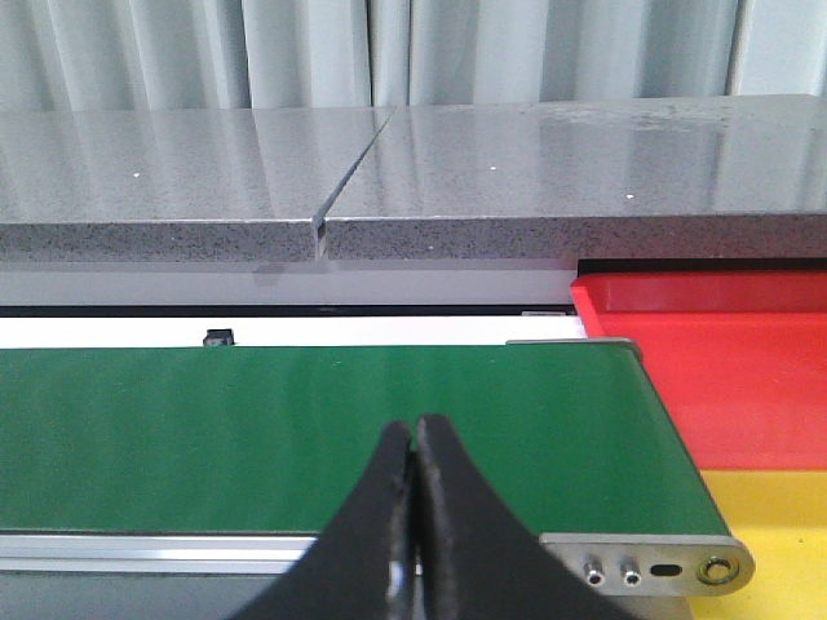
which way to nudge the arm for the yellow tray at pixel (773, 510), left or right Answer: Right
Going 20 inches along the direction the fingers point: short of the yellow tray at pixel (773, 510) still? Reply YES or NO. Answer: NO
